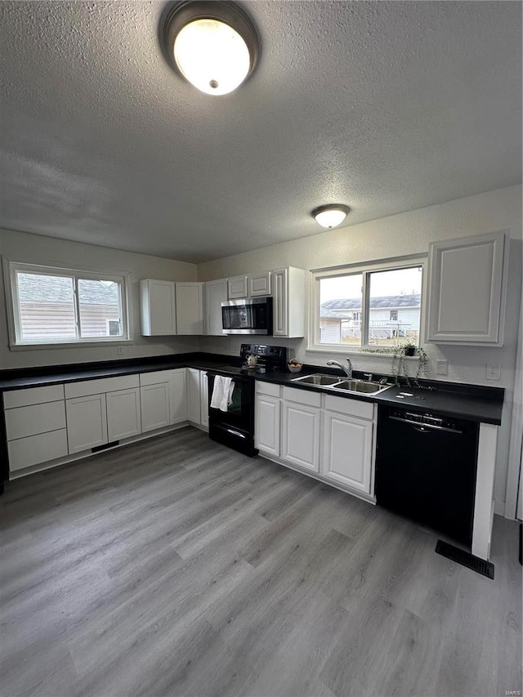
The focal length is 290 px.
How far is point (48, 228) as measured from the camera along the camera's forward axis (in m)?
3.09

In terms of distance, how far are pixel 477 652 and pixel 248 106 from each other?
9.05 feet

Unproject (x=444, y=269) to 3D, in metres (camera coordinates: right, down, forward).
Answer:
(1.37, -0.59, 2.17)

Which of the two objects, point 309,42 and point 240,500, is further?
point 240,500

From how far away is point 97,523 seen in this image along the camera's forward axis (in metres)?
2.18

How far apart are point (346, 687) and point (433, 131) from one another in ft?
8.76

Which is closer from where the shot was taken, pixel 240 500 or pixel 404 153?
pixel 404 153

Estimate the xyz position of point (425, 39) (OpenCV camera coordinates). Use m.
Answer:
(0.61, -1.14, 1.07)

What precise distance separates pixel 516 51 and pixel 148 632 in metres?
2.96

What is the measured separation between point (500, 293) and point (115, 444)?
4000 millimetres

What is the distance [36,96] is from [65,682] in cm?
256

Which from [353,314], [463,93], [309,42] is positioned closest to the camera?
[309,42]

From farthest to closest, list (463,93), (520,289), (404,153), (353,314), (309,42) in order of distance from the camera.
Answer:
(353,314) → (520,289) → (404,153) → (463,93) → (309,42)

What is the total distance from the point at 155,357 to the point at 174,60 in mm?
3749

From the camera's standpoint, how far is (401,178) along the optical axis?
2074 mm

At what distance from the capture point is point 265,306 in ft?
11.2

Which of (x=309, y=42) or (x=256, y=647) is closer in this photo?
(x=309, y=42)

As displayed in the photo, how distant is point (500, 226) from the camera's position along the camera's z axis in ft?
7.23

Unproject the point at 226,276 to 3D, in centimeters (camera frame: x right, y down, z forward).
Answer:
(-53, -110, 442)

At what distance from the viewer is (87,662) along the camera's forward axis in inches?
50.2

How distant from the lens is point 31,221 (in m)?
2.89

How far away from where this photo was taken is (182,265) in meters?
4.71

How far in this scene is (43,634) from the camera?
1393 millimetres
